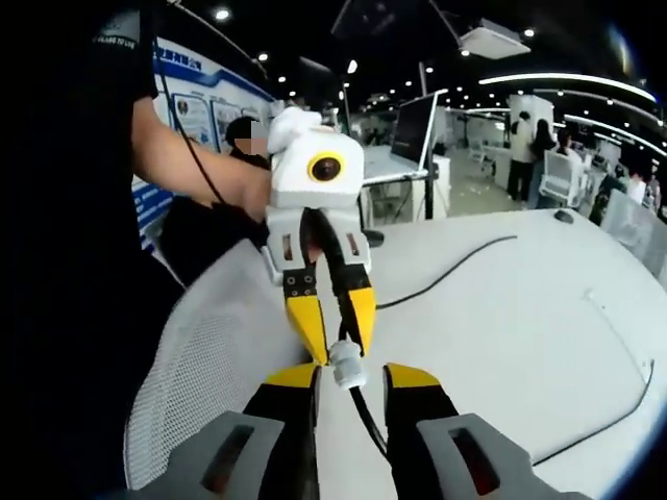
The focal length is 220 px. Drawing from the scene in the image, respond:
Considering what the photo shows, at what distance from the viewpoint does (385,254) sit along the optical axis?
0.50 m

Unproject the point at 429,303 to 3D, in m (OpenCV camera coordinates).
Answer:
(0.149, 0.077, 0.352)

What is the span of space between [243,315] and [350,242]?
0.620ft

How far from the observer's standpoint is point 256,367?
245mm

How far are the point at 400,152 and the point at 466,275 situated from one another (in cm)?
50.8

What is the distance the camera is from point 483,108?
3652mm

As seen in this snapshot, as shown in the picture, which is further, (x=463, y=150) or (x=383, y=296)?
(x=463, y=150)

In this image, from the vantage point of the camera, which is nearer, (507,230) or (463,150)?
(507,230)

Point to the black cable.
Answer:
[364,417]

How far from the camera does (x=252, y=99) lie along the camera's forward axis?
2.59m

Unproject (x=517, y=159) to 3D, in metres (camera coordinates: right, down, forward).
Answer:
(2.702, -1.536, 2.355)

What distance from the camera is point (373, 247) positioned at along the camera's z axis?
53.4 centimetres

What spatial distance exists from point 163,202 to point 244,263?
142.4 cm

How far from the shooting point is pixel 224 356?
0.22 meters

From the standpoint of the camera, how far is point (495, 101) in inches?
131.80

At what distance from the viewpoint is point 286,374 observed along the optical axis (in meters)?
0.09

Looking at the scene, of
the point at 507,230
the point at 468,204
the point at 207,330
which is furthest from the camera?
the point at 468,204

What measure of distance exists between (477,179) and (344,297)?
4.75 meters
